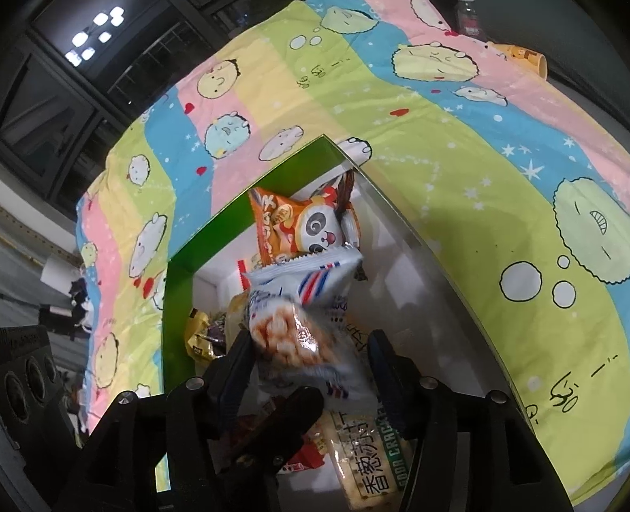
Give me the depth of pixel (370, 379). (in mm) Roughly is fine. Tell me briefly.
Looks like 100 mm.
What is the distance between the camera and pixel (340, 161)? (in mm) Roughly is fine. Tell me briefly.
About 202 mm from the camera.
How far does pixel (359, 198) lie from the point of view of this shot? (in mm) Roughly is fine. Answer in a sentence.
The depth is 225 mm.
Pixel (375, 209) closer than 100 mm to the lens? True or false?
False
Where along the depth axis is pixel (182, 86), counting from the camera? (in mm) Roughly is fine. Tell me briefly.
Around 423 mm.
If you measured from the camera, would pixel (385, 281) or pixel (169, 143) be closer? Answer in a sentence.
Pixel (385, 281) is in front.
